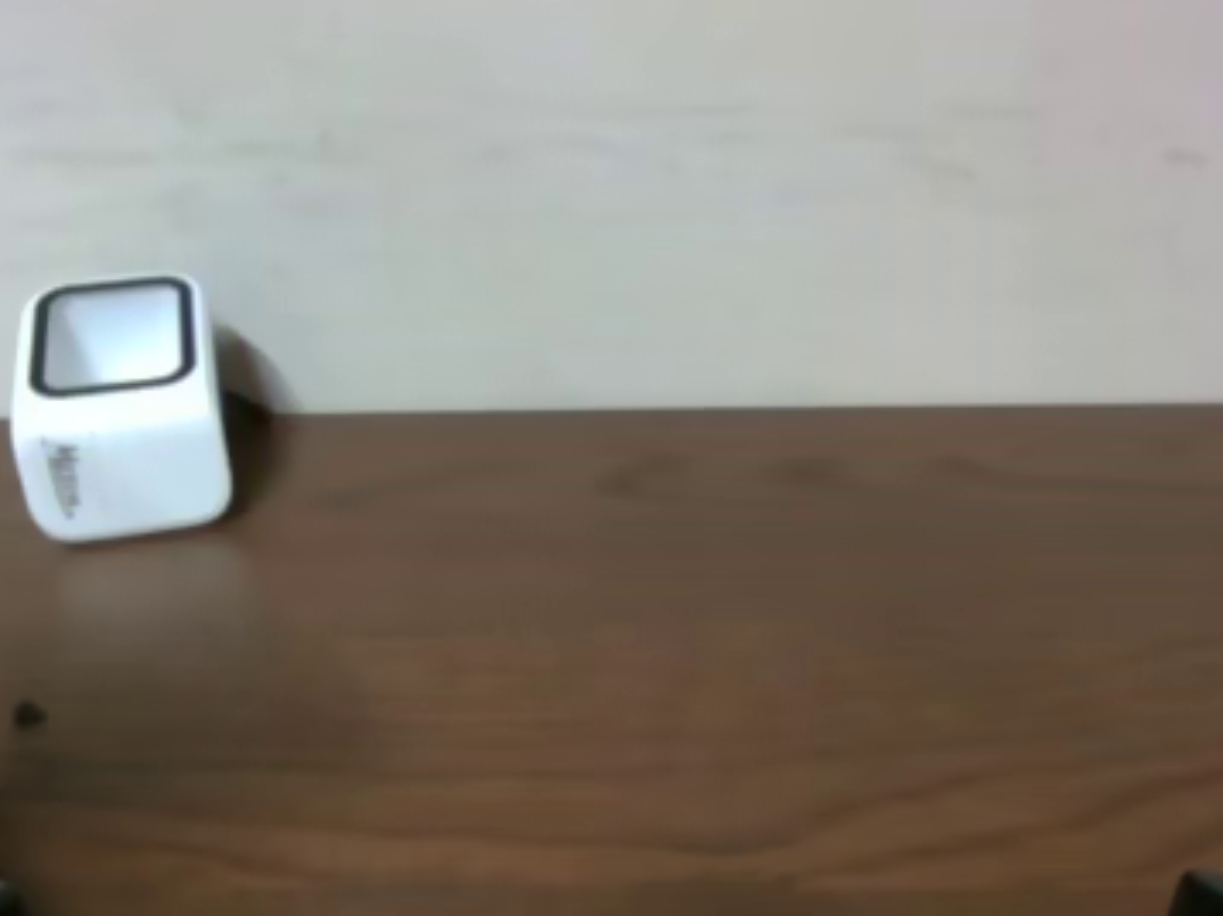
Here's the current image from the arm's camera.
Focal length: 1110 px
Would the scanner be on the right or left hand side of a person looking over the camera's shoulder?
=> left
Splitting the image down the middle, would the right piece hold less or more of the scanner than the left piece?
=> less
